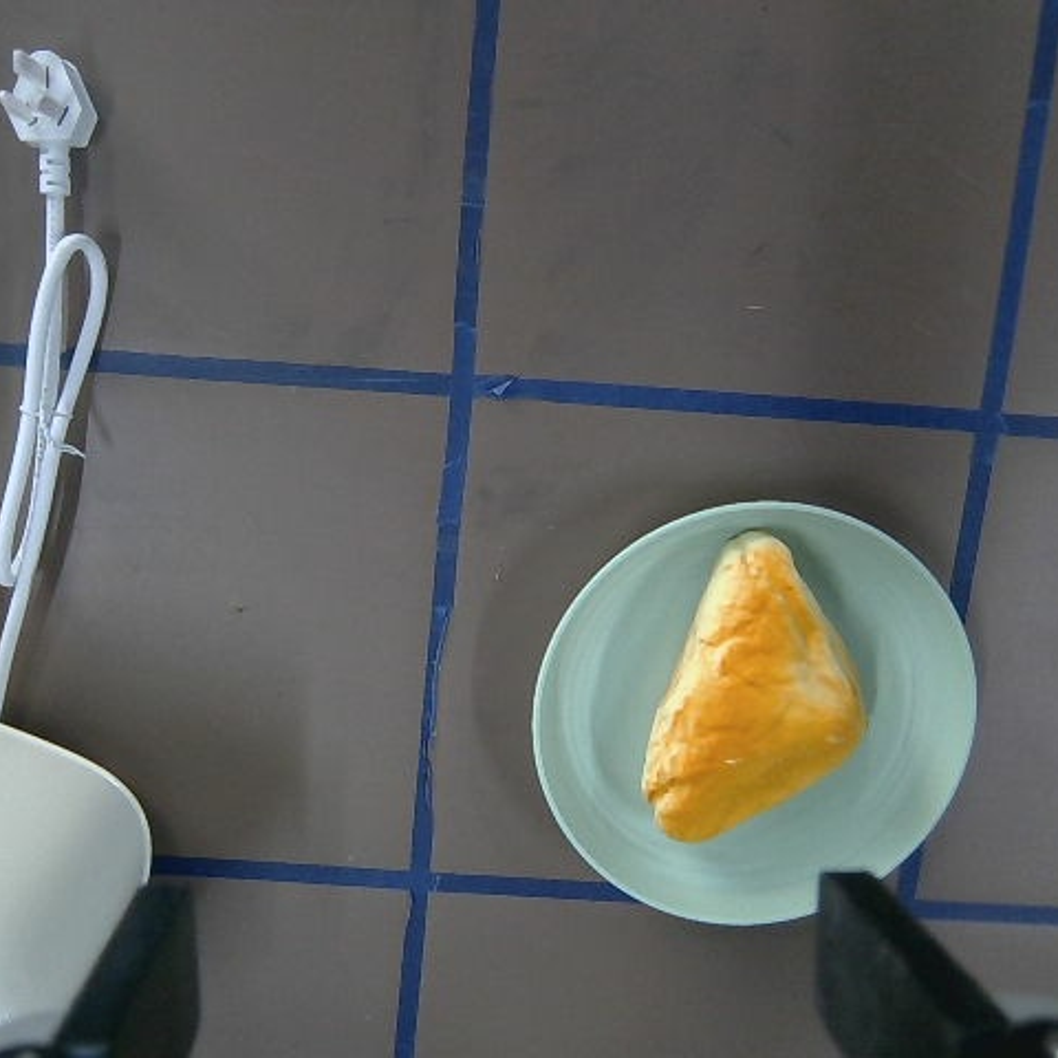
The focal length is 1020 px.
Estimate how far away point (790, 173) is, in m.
0.434
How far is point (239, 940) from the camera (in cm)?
49.8
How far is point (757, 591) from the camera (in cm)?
42.9
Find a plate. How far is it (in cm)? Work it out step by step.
Location: (618, 644)
Edges: (553, 814), (951, 609)
Size in pixels = √((951 - 553)² + (814 - 609)²) = 448 px
Actual size ≈ 19.8 cm
Depth = focal length · actual size / size in pixels = 1020 · 19.8 / 448 = 45.1 cm
